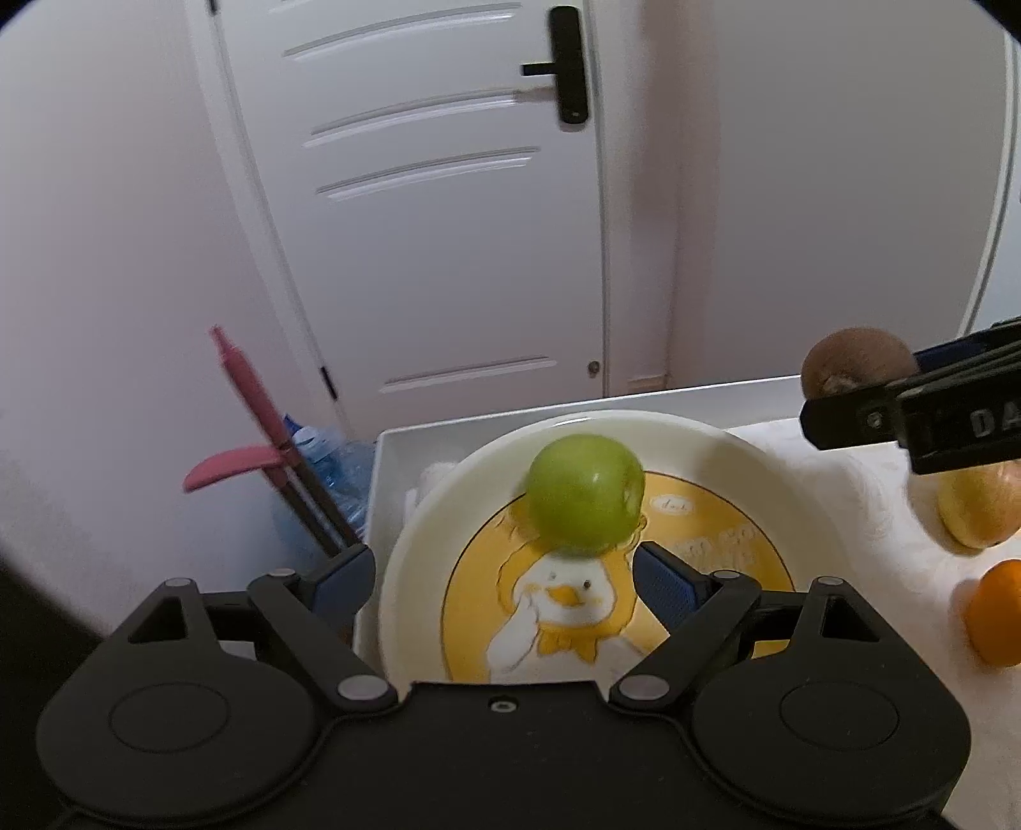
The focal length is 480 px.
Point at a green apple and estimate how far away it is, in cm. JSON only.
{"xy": [586, 482], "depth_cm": 20.2}
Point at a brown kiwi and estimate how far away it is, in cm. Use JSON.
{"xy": [852, 358], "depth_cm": 13.2}
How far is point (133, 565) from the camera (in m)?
0.492
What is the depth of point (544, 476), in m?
0.211
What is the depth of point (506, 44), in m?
0.710
